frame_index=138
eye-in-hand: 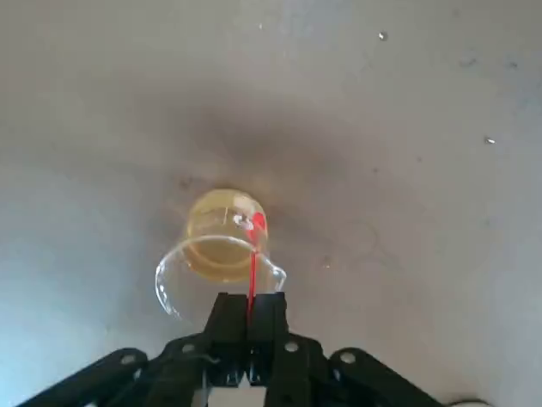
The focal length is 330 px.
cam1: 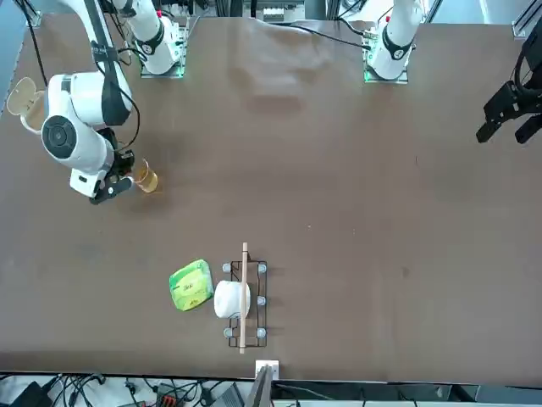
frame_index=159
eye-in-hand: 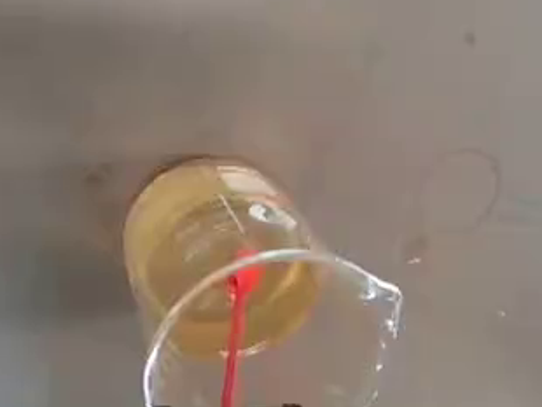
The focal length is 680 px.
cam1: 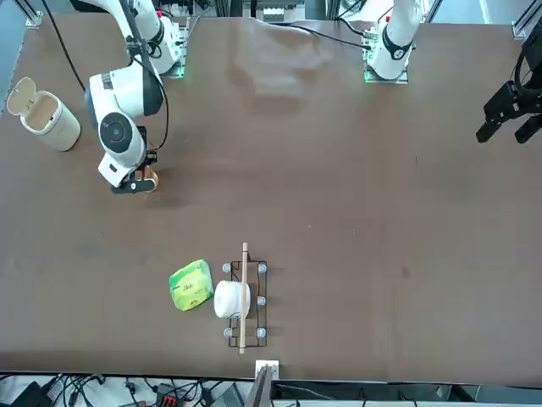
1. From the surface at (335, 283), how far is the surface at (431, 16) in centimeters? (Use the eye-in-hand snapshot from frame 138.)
approx 23.7cm
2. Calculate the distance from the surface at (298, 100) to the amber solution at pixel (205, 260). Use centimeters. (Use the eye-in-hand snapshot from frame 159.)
I'd say 9.5cm.
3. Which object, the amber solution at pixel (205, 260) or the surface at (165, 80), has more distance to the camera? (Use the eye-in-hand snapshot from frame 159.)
The surface at (165, 80) is further away.
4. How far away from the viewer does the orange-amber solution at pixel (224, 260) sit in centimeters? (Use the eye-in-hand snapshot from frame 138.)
Estimated at 28.6cm.
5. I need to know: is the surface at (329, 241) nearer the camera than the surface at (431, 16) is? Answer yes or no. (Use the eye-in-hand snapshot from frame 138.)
no
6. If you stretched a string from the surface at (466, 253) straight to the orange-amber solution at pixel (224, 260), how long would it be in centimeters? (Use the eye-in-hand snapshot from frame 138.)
About 22.9cm, straight-line.
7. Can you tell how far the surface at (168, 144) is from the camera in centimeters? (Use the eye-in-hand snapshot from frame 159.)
Estimated at 26.2cm.
